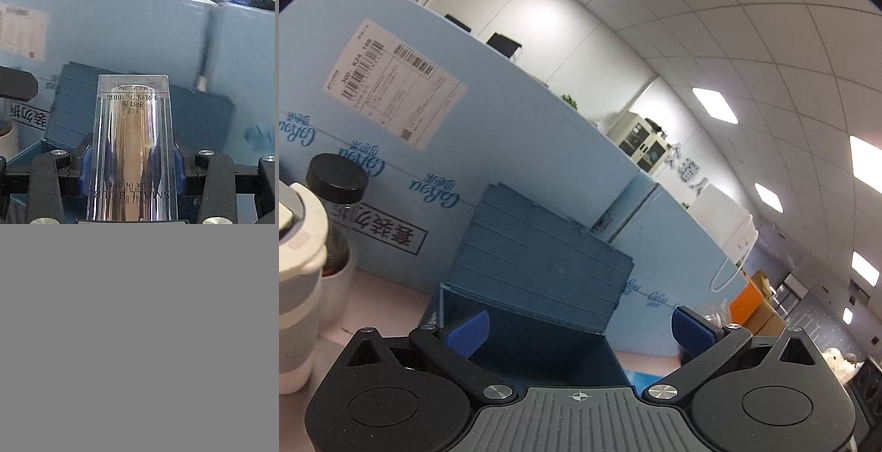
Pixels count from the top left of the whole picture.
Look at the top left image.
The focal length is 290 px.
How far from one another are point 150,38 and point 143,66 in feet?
0.117

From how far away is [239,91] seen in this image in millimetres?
306

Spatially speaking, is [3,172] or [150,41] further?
[150,41]

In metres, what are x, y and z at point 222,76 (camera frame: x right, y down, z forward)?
(0.092, -0.036, 0.307)

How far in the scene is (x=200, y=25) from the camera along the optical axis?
32.0 cm

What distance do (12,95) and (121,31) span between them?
21.5cm

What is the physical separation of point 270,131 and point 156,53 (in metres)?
0.162

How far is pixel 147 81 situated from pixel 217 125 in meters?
0.174

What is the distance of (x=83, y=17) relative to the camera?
14.24 inches

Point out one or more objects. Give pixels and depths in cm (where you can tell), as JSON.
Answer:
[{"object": "open blue storage box", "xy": [78, 107], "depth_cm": 33.8}, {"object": "clear plastic case", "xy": [132, 146]}]

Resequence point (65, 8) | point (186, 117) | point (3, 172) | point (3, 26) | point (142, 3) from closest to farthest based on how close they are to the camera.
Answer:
point (3, 172) < point (186, 117) < point (142, 3) < point (65, 8) < point (3, 26)

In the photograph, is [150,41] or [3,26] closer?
[150,41]

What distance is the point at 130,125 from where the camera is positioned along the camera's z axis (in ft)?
0.419

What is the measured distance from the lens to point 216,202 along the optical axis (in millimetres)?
71

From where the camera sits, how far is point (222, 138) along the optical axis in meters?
0.291

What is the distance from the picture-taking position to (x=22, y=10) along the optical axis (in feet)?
1.271

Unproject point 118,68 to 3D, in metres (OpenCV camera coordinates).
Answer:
(-0.025, -0.055, 0.371)

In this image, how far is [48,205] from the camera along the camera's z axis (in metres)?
0.069
